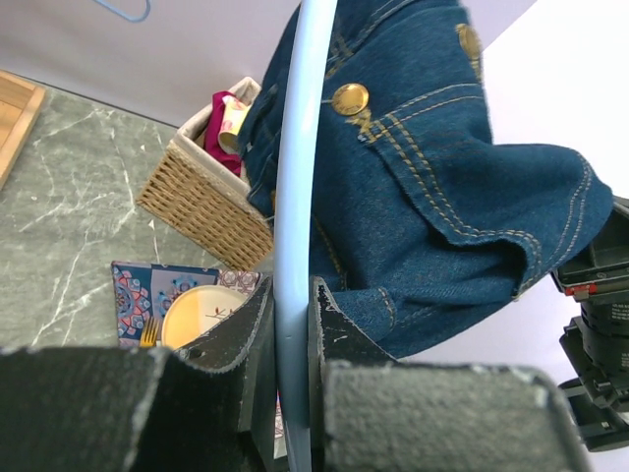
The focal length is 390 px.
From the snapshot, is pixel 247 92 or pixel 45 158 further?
pixel 247 92

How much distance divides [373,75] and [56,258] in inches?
21.27

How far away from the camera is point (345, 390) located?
0.036m

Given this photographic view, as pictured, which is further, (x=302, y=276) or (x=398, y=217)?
(x=398, y=217)

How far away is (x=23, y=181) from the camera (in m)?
0.578

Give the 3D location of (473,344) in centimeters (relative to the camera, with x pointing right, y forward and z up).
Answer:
(37.5, 89.8, -24.9)

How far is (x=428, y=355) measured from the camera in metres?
0.973

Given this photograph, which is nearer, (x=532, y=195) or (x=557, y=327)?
(x=532, y=195)

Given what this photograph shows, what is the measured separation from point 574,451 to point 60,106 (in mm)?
875

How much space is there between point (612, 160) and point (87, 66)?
105.1 centimetres

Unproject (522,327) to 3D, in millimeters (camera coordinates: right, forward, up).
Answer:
(455, 829, -194)

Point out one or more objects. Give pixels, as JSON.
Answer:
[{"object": "blue hanger", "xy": [297, 177]}]

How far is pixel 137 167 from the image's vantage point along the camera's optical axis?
744 millimetres

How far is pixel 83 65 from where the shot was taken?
725 millimetres

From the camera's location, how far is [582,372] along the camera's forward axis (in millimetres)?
383

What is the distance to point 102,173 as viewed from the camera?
0.682m

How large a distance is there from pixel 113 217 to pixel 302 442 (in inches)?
25.07

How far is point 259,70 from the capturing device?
2.811ft
